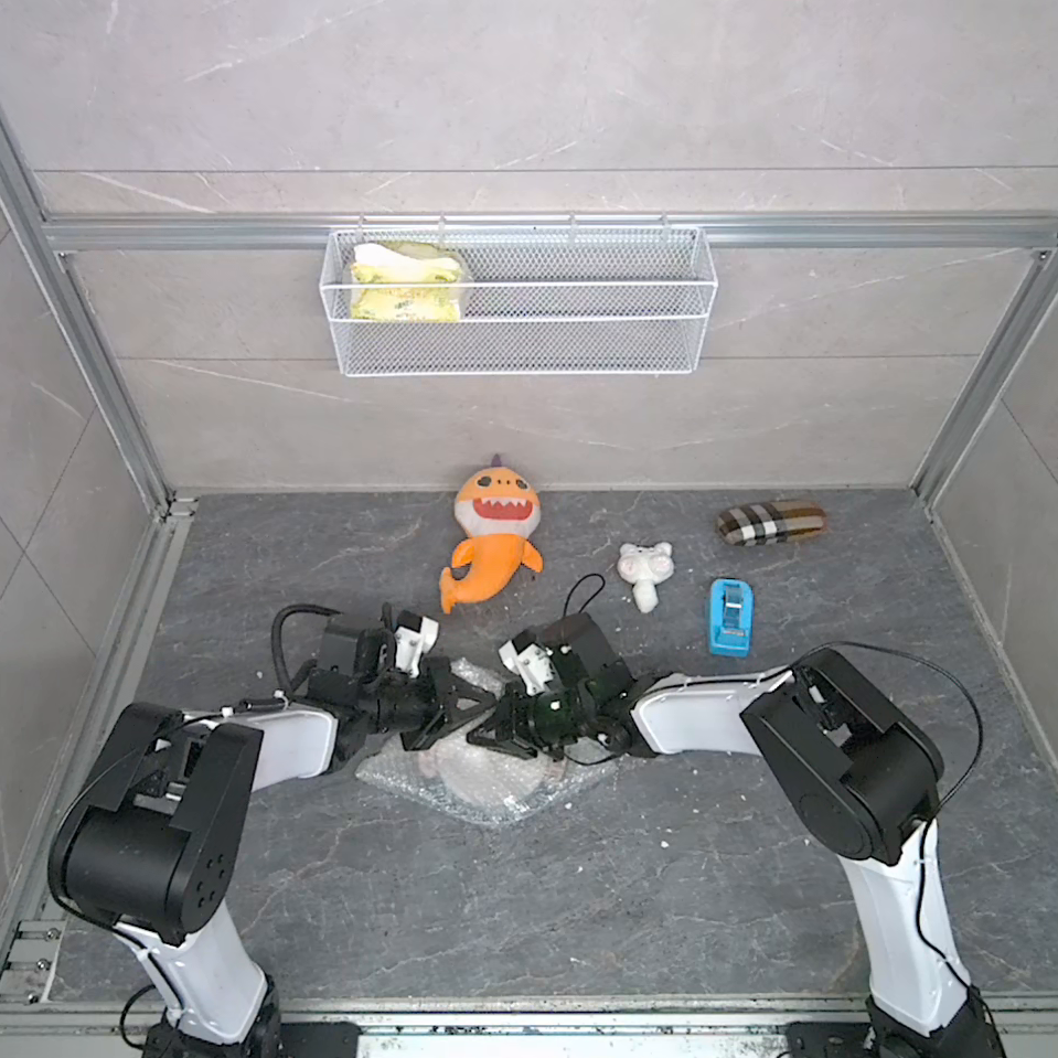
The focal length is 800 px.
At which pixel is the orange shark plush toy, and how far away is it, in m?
(497, 505), 1.100 m
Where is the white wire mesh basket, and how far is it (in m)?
(398, 303), 0.882 m
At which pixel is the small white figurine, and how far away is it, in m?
(645, 568), 1.093 m
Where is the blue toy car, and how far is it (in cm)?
(734, 612), 104.5 cm
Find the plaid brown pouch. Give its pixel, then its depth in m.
(769, 522), 1.144 m
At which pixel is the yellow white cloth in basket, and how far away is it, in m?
(395, 281), 0.888 m
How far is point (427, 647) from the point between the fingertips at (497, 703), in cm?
10.2
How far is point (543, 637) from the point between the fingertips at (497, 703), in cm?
11.7
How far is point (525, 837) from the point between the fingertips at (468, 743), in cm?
12.7
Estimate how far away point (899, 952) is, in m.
0.610
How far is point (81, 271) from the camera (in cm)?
99.1
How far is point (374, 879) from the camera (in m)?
0.867
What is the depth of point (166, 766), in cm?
54.5
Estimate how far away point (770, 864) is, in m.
0.874
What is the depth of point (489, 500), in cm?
110.1
